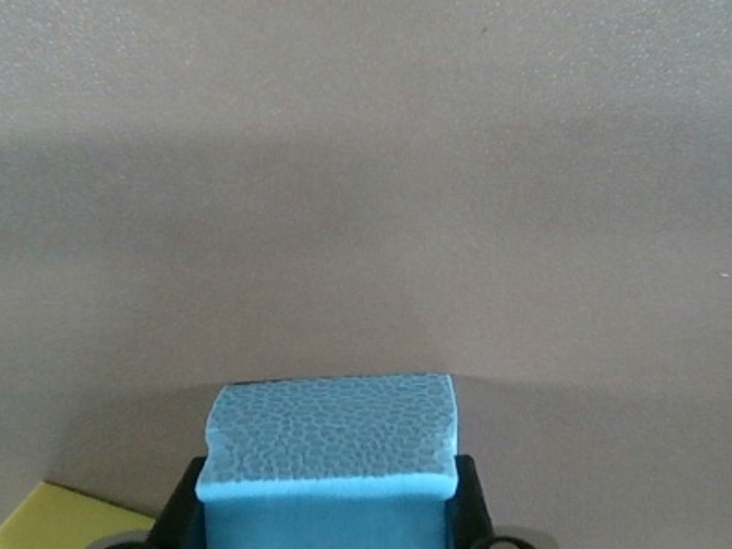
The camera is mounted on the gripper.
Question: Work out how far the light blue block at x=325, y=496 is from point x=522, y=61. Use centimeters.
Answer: 10.9 centimeters.

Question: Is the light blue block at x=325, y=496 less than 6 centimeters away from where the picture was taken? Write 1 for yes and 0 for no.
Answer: 0

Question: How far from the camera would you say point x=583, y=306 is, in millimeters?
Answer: 185 millimeters.

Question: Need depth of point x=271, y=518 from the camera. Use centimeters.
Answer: 13.6 centimeters.

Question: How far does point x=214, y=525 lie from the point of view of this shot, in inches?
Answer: 5.4 inches.

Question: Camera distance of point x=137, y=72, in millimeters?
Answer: 175 millimeters.

